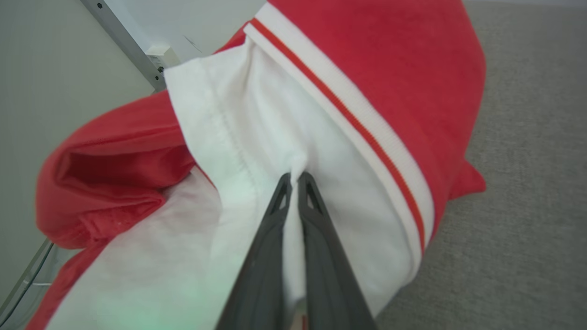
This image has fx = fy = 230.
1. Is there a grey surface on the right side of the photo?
Yes, there is a grey surface on the right side.
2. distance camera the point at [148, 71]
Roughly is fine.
65cm
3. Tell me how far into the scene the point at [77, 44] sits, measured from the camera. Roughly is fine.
49cm
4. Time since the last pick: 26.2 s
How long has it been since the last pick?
It has been 26.2 seconds since the last pick.
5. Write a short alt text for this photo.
A red and white piece of fabric hangs bunched up at the dark tips of a gripper.
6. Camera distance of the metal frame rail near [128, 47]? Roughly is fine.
59cm
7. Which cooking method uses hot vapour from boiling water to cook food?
Steaming
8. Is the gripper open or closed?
Closed, pinching something
